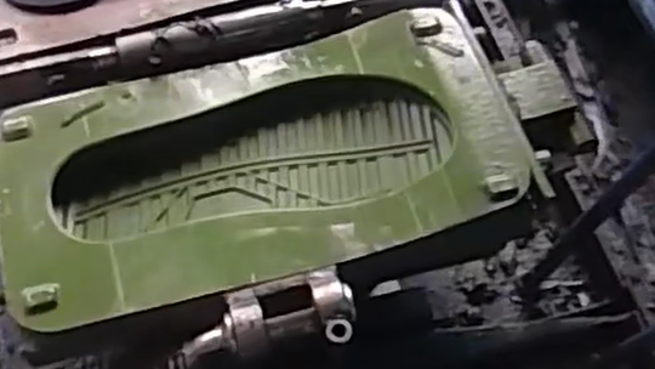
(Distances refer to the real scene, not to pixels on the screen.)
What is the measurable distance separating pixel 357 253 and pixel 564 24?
4.207ft

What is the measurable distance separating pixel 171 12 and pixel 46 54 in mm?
94

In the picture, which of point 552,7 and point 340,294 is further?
point 552,7

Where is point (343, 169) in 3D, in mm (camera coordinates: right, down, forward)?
(11, -11, 592)

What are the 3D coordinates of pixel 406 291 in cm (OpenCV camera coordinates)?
(6.3, 8.6, 68.9)

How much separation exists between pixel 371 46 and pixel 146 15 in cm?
16.4

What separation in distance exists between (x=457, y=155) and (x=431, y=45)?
0.090m

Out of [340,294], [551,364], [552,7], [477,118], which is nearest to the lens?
[340,294]

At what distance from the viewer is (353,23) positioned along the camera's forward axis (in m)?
0.633

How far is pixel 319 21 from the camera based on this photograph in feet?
2.028

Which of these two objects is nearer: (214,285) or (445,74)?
(214,285)

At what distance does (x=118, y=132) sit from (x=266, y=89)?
10.8cm

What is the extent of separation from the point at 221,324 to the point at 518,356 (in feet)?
0.890

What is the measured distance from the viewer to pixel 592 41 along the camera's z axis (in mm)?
1682

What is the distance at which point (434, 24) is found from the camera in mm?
601

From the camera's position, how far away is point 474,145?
55.5 cm

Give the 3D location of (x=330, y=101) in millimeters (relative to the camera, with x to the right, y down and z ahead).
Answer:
(2, -60, 607)

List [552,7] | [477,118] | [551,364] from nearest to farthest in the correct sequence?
[477,118] < [551,364] < [552,7]

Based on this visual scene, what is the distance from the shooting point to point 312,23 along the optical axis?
2.018 feet

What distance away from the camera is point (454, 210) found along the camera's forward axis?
53.7cm

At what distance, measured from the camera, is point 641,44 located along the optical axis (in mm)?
1653

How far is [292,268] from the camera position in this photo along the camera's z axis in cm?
52.5

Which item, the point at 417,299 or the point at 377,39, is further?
the point at 417,299
